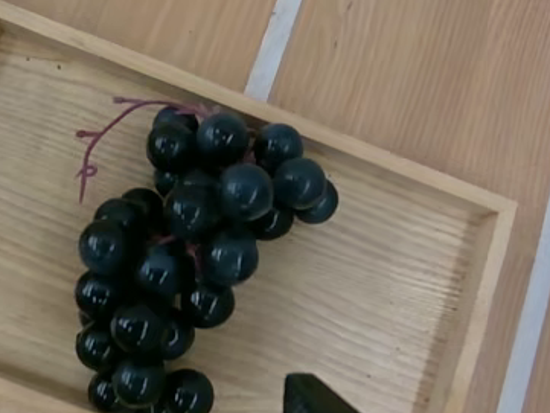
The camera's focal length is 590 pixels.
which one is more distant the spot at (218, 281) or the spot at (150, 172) The spot at (150, 172) is further.
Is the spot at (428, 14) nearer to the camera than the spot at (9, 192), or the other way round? Closer: the spot at (9, 192)
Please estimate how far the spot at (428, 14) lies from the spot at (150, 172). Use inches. Close to 6.7 inches.
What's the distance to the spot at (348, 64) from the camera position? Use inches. Close to 12.2 inches.
